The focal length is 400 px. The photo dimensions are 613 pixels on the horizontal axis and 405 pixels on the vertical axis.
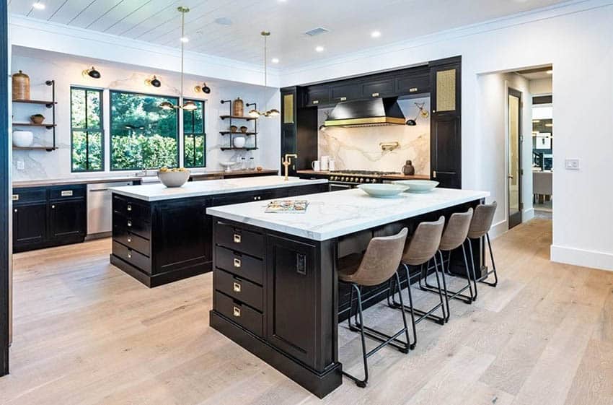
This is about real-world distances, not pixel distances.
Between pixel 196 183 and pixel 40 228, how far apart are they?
224 cm

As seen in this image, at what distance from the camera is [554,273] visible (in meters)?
4.21

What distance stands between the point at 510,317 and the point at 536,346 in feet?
1.60

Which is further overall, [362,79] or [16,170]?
[362,79]

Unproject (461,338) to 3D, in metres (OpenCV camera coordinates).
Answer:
(1.06, 0.93, 2.74)

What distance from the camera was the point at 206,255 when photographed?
4.32 m

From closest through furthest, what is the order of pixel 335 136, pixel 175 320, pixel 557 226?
pixel 175 320
pixel 557 226
pixel 335 136

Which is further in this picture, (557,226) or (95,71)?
(95,71)

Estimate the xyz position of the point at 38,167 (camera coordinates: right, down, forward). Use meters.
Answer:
(-3.86, -0.51, 5.78)

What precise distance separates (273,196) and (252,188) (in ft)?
1.38

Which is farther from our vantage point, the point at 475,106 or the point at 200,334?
the point at 475,106

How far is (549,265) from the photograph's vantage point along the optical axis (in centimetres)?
450

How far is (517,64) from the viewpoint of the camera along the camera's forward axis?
16.0ft

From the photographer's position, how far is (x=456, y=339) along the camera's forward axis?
2732 millimetres

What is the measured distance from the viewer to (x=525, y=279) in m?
4.03

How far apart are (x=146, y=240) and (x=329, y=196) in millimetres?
1849

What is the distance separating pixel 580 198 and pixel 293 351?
3.93m

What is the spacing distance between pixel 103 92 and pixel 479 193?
18.8 feet

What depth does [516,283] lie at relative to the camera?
12.8ft

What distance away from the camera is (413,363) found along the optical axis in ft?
7.98

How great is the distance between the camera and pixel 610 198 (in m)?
4.29

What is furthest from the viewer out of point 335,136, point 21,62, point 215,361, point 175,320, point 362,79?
point 335,136

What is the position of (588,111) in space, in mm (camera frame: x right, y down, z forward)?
(3059, -987, 4359)
